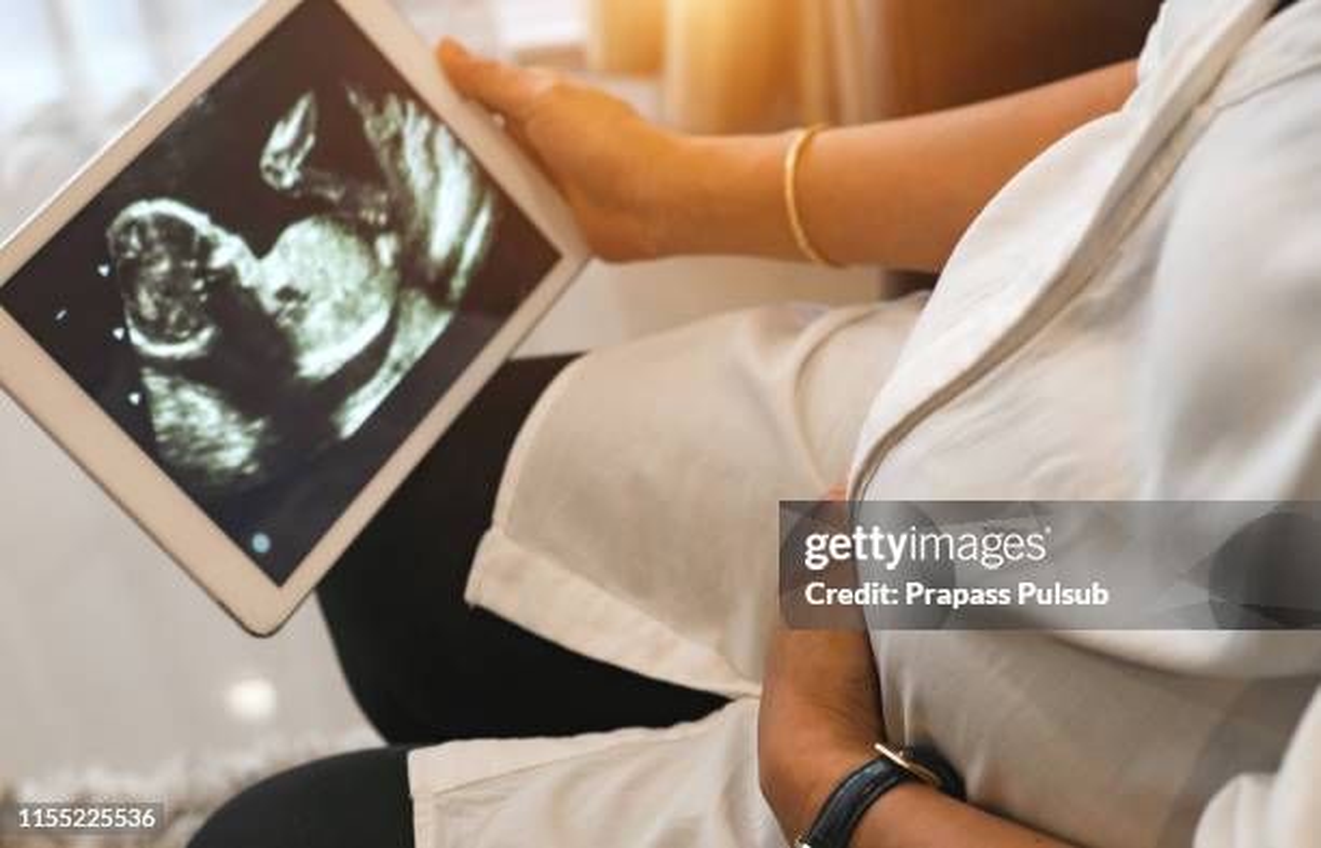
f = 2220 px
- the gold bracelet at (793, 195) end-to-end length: 62 mm
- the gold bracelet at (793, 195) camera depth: 1098 mm
